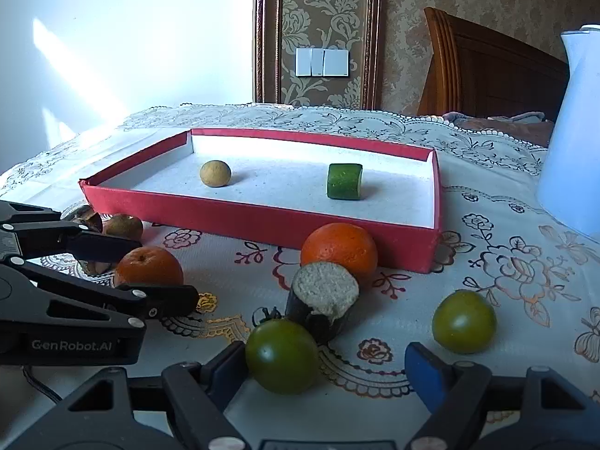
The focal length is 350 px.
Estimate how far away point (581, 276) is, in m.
0.225
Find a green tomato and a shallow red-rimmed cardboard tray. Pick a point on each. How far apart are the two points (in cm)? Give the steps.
Green tomato: at (282, 359), depth ≈ 13.4 cm
Shallow red-rimmed cardboard tray: at (406, 246), depth ≈ 21.4 cm
Difference in the image plane ≈ 8.3 cm
Depth difference = 21.4 - 13.4 = 8.0 cm
Straight-line distance = sqrt(difference in the image plane^2 + depth difference^2) = sqrt(8.3^2 + 8.0^2) = 11.5 cm
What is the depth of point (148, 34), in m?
0.704
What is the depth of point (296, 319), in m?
0.164
